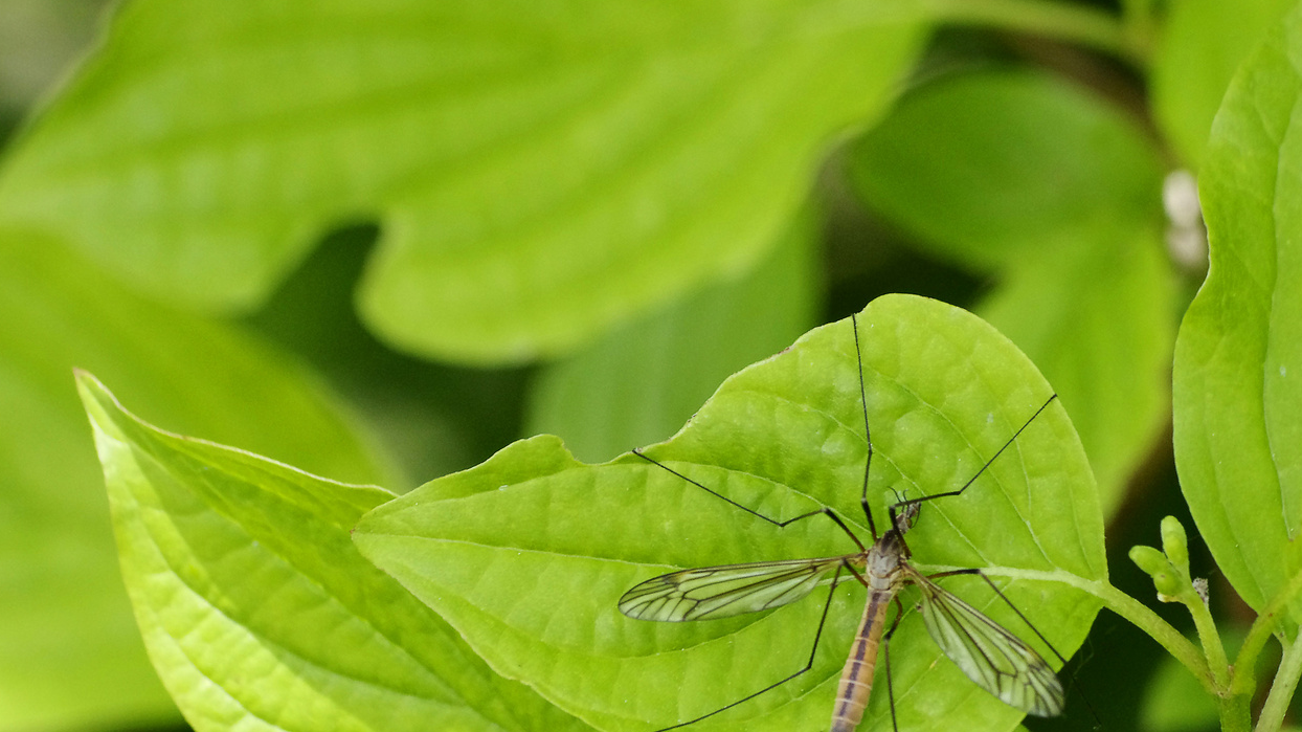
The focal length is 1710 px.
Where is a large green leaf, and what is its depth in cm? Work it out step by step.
Pixel: (770, 460)
Edges: (422, 598), (1093, 490)
Span in the image = √((1093 - 422)² + (598 - 490)²) = 680 px
Real span ≈ 5.7 cm
Distance = focal length · real span / span in the image = 1710 · 5.7 / 680 = 14.3 cm
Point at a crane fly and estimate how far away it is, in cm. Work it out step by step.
Pixel: (881, 608)
Edges: (630, 588), (1055, 649)
Span in the image = √((1055 - 630)² + (649 - 588)²) = 429 px
Real span ≈ 3.7 cm
Distance = focal length · real span / span in the image = 1710 · 3.7 / 429 = 14.7 cm
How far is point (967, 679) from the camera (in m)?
0.14
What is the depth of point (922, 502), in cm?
14.5
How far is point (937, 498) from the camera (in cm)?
14.6
